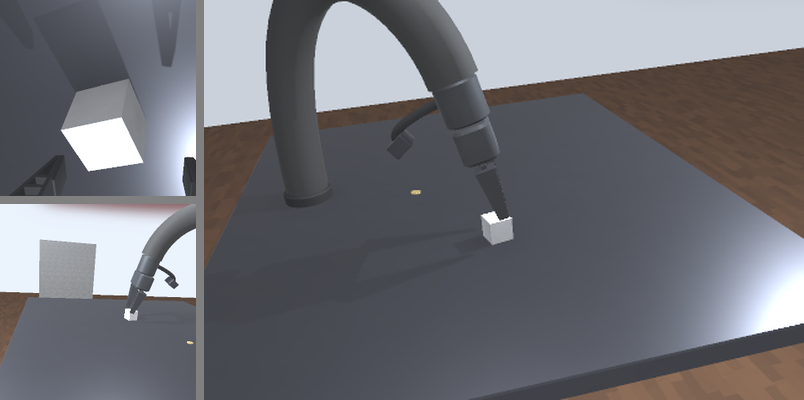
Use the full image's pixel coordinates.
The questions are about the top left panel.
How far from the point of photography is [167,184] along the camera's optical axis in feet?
0.767

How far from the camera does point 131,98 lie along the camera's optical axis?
17.5 centimetres

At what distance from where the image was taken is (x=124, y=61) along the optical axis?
17.1 centimetres

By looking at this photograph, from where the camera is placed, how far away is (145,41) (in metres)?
0.161

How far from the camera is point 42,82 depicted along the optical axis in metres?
0.193

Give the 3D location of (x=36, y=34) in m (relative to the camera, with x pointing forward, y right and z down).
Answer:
(0.172, -0.034, -0.036)

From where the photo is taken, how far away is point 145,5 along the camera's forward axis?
15.0 centimetres

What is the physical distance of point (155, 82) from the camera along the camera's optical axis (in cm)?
17.6

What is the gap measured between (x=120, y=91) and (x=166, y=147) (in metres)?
0.066

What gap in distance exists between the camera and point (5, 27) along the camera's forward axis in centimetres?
17.4

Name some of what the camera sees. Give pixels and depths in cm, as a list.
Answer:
- block (107, 126): 15.6 cm

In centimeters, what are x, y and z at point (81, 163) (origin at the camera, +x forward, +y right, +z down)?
(23.6, -1.3, 5.3)
